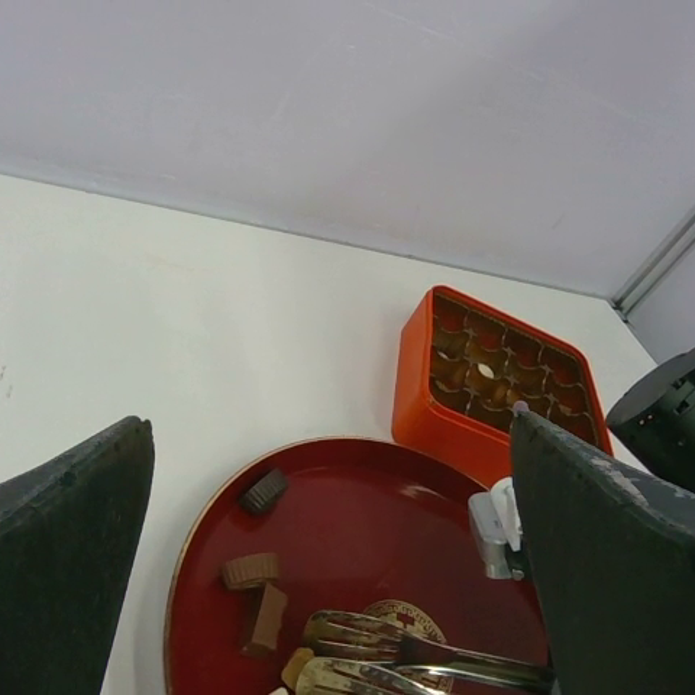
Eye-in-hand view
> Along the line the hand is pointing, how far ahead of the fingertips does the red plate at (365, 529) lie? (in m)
about 0.102 metres
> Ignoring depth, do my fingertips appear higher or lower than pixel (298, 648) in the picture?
higher
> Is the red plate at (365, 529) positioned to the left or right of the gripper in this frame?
right
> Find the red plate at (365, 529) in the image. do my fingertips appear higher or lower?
higher
